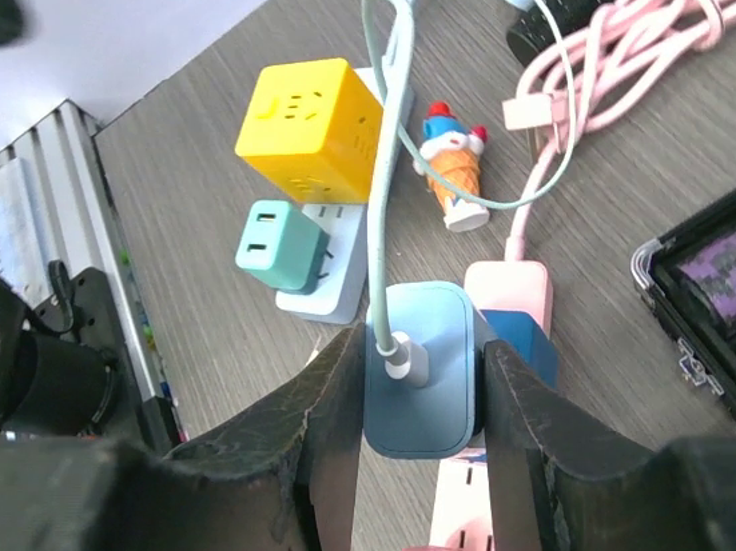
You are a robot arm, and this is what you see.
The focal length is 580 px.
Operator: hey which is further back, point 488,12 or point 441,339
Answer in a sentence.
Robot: Checking point 488,12 against point 441,339, the farther from the camera turns out to be point 488,12.
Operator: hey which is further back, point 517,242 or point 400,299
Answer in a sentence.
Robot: Checking point 517,242 against point 400,299, the farther from the camera turns out to be point 517,242.
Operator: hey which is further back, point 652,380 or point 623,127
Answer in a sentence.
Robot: Checking point 652,380 against point 623,127, the farther from the camera turns out to be point 623,127.
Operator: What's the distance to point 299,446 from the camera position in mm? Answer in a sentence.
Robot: From where the picture was taken, point 299,446 is about 80 millimetres away.
